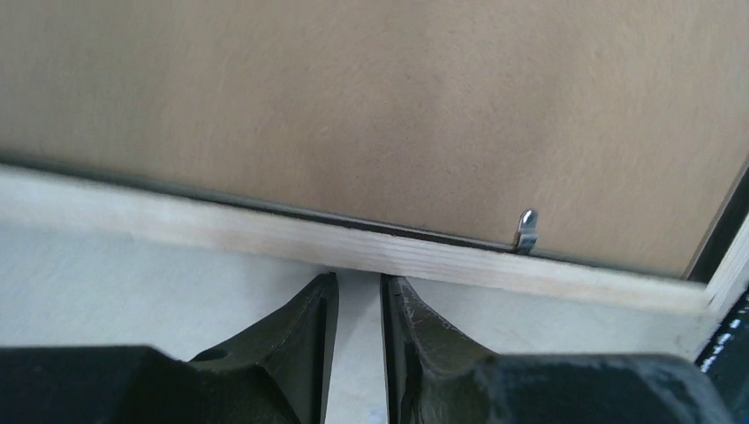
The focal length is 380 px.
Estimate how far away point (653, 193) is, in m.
0.17
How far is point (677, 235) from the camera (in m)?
0.19
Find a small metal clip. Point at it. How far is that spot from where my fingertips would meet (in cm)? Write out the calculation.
Where the fingertips would meet: at (360, 280), depth ≈ 14.8 cm
Small metal clip: at (525, 231), depth ≈ 16.9 cm
Forward = object depth - fingertip depth = 16.9 - 14.8 = 2.1 cm
Right of the fingertips ≈ 7.3 cm
Down from the fingertips ≈ -1.8 cm
Straight-line distance = sqrt(forward^2 + right^2 + down^2) = sqrt(2.1^2 + 7.3^2 + (-1.8)^2) = 7.8 cm
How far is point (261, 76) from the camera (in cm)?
12.7
